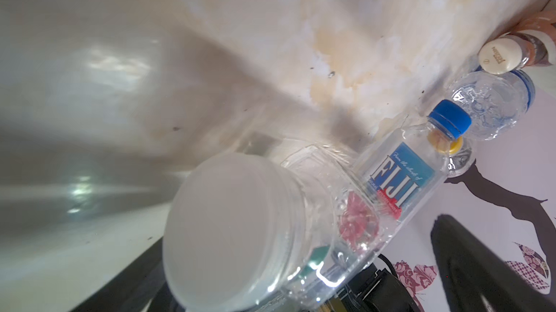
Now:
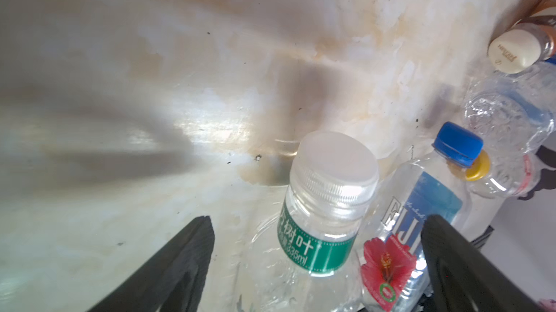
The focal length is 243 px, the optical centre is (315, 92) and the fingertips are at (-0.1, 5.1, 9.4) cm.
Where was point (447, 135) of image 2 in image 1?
[444, 109]
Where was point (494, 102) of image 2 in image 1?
[479, 92]
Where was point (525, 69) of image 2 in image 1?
[504, 72]
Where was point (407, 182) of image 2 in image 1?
[390, 148]
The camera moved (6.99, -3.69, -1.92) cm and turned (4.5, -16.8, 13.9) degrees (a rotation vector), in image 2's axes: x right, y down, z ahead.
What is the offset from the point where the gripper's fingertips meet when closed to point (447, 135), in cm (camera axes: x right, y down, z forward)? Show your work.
Match in image 1: (444, 109)
Lens distortion: small
With the camera's turn undone = (444, 109) rotated by (-4.5, 16.8, -13.9) degrees = (559, 85)
Shift in x = 559 - 447 = 112 px
Pixels from centre = 559 - 315 = 244 px
Depth = (focal length * move right - pixels from centre * move ahead) / shift = (243 * 6.99 - 244 * (-1.92)) / 112 = (1698.57 - (-468.48)) / 112 = 2167.05 / 112 = 19.3 cm
Right of the camera: about 10.4 cm
Down from the camera: about 3.2 cm
From the fingertips = (right, down, depth) - fingertips = (10.4, 3.2, 19.3) - (-0.1, 5.1, 9.4) = (10.5, -1.9, 9.9) cm
Would the fingertips close on that exact spot? no
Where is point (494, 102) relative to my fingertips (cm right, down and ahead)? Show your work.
Match in image 1: (479, 92)
Lens distortion: small
With the camera's turn undone = (479, 92) rotated by (-4.5, 16.8, -13.9) degrees = (607, 52)
Shift in x = 607 - 494 = 113 px
Pixels from centre = 607 - 315 = 292 px
Depth = (focal length * move right - pixels from centre * move ahead) / shift = (243 * 6.99 - 292 * (-1.92)) / 113 = (1698.57 - (-560.64)) / 113 = 2259.21 / 113 = 20.0 cm
Right of the camera = (x - centre x) * depth / focal length = (494 - 315) * 20.0 / 243 = 14.7 cm
Down from the camera = (y - centre y) * depth / focal length = (102 - 92) * 20.0 / 243 = 0.8 cm
From the fingertips = (right, down, depth) - fingertips = (14.7, 0.8, 20.0) - (-0.1, 5.1, 9.4) = (14.8, -4.3, 10.6) cm
Would the fingertips close on that exact spot? no
